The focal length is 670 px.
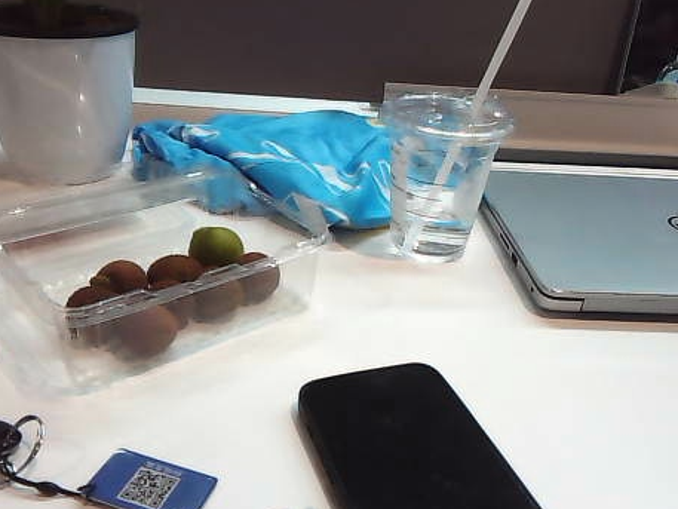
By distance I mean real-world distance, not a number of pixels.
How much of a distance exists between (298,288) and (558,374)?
16.3 cm

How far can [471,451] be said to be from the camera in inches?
12.31

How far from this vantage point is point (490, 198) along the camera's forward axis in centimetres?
56.3

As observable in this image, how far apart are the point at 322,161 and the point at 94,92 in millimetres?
188

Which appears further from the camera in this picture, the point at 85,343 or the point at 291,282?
the point at 291,282

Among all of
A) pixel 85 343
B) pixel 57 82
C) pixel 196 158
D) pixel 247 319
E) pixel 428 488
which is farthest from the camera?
pixel 196 158

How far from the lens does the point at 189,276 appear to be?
1.313 feet

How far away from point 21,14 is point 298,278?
0.336 metres

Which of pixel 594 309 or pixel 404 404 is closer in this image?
pixel 404 404

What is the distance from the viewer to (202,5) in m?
0.759

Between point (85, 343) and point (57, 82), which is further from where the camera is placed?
point (57, 82)

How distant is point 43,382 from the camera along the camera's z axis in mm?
353

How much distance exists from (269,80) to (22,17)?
0.301 m

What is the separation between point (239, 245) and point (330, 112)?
1.008ft

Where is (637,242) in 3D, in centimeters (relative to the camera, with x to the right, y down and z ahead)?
(22.5, -0.9, 50.3)

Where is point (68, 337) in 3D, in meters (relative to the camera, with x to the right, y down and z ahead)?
(-0.128, 0.040, 0.325)

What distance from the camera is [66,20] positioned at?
55.7 centimetres

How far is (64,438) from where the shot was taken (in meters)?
0.319

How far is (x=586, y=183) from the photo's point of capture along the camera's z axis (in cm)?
61.2

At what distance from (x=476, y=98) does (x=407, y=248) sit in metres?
0.118

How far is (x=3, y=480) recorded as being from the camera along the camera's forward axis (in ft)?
0.966

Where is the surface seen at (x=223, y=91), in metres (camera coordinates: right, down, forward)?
(-0.136, -0.193, 0.806)

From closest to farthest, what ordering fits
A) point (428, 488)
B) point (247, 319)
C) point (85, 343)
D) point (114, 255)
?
point (428, 488) → point (85, 343) → point (247, 319) → point (114, 255)
